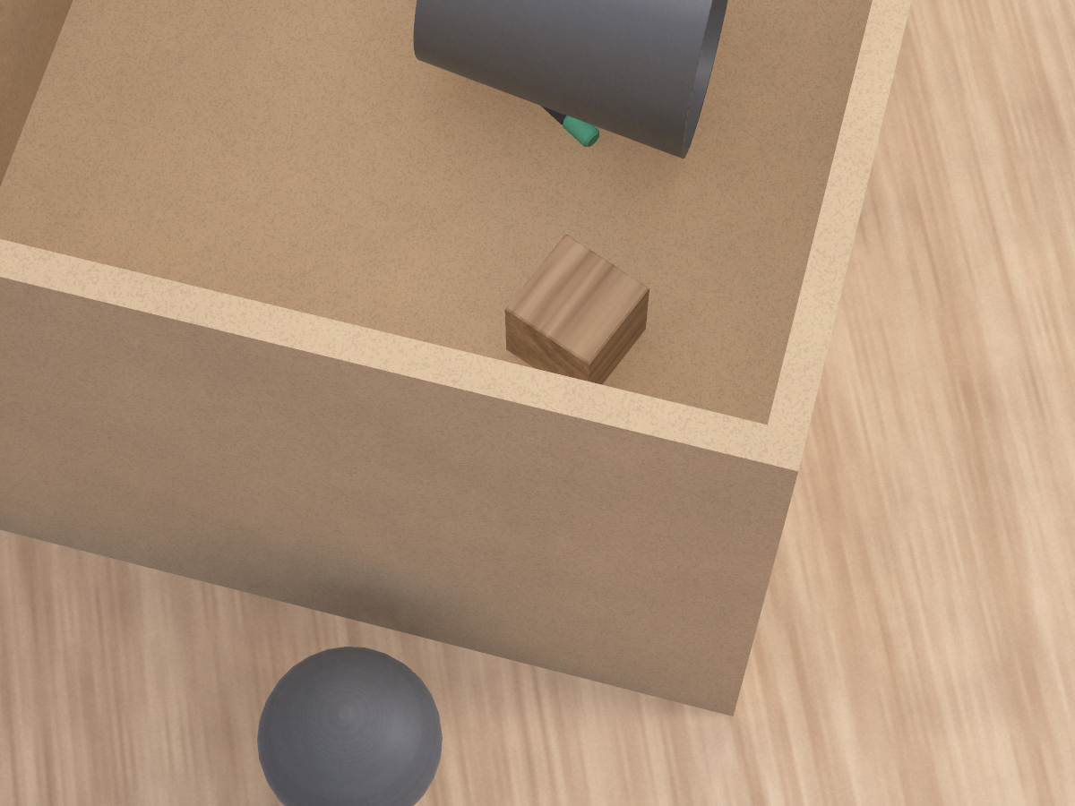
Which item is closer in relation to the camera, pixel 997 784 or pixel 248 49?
pixel 997 784

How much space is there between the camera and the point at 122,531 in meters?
0.79

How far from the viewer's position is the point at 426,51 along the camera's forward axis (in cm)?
83.7

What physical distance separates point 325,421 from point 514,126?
25.5 centimetres

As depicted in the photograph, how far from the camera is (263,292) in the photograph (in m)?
0.85

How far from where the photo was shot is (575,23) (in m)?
0.81

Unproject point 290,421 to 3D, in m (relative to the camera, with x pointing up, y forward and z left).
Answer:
(-0.005, 0.652, 0.065)

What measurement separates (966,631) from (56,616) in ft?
0.97

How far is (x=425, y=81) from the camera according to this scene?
0.88 m

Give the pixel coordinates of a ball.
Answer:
[349, 732]

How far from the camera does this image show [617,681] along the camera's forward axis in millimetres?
793

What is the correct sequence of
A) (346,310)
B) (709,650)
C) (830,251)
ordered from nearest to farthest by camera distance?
(830,251) → (709,650) → (346,310)

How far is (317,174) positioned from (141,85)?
7.3 cm

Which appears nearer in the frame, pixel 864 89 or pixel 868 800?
pixel 864 89

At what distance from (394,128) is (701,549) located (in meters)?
0.27

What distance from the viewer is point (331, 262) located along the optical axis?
33.61 inches

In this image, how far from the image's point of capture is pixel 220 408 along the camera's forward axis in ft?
2.16

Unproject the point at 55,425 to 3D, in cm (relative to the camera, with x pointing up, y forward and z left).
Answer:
(-0.7, 70.6, 13.7)
